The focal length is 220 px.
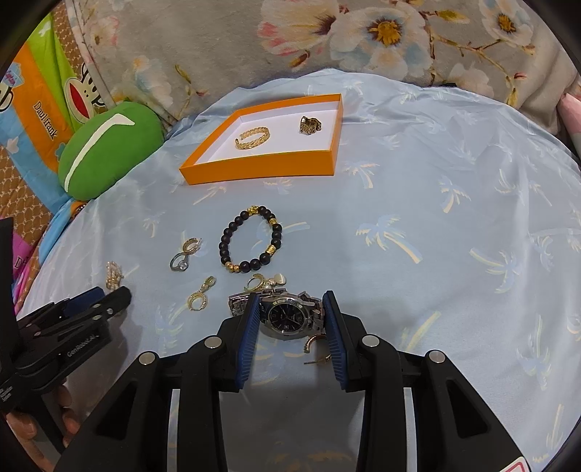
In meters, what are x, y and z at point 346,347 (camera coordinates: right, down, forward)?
(0.020, 0.037, 0.074)

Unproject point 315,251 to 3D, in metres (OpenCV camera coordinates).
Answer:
(0.017, 0.005, 0.167)

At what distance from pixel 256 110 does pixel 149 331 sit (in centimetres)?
40.4

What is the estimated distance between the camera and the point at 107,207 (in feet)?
1.106

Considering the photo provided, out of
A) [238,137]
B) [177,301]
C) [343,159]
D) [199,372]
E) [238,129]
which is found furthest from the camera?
[238,129]

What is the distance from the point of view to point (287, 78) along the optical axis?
1.281 ft

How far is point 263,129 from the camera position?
0.339 m

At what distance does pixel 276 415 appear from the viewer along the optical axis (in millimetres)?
95

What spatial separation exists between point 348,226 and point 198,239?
0.139m

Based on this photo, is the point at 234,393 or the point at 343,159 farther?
the point at 343,159

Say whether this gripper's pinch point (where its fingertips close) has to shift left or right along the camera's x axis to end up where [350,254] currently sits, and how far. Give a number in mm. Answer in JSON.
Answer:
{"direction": "right", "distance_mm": 41}

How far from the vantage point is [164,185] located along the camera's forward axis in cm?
31.4

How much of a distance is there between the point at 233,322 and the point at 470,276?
0.154 m

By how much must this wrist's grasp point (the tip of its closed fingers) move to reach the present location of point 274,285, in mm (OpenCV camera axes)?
(-13, -9, 22)

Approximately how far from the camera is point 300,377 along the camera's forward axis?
10.8 cm

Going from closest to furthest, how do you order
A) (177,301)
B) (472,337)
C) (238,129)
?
(472,337), (177,301), (238,129)

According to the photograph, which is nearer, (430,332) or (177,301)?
(430,332)

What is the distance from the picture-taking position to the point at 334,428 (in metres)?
0.085

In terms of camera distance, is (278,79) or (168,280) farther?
(278,79)

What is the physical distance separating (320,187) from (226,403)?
0.660ft

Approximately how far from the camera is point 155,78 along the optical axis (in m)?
0.391

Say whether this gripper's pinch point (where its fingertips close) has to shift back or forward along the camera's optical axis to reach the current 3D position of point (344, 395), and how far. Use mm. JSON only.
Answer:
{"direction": "back", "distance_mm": 33}

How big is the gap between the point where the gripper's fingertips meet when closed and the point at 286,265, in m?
0.040

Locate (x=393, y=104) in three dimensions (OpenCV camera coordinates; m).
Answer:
(0.169, -0.233, 0.295)

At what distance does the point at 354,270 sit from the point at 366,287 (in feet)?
0.052

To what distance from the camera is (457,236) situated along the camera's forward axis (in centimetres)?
14.5

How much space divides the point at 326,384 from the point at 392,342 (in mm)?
43
